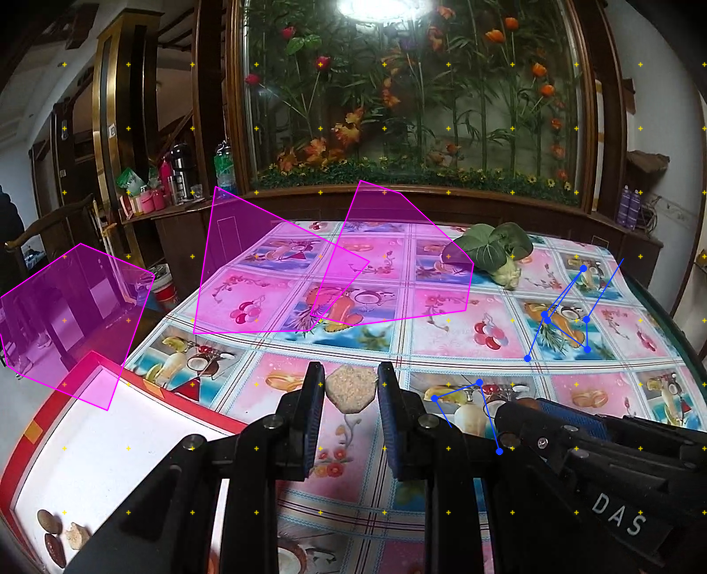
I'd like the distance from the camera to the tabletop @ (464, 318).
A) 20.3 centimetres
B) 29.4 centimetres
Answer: B
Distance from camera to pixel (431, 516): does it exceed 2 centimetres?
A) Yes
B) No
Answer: A
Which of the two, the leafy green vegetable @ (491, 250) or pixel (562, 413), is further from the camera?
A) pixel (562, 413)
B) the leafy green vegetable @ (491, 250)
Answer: B
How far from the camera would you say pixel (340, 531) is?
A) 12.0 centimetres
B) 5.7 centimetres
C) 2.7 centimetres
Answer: A
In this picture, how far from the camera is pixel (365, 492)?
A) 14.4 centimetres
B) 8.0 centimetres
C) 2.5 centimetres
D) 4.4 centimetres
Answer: A
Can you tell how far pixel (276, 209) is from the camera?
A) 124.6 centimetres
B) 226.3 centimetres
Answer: A
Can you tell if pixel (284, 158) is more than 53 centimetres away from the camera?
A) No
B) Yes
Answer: B
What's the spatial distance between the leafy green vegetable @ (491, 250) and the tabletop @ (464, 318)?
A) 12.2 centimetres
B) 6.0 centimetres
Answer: A
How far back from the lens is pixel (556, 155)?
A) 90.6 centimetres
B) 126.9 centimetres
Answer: A
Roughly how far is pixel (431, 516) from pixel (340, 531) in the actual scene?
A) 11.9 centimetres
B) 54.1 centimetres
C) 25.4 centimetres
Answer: A
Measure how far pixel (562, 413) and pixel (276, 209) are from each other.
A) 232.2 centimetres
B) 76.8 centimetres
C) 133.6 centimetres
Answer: C
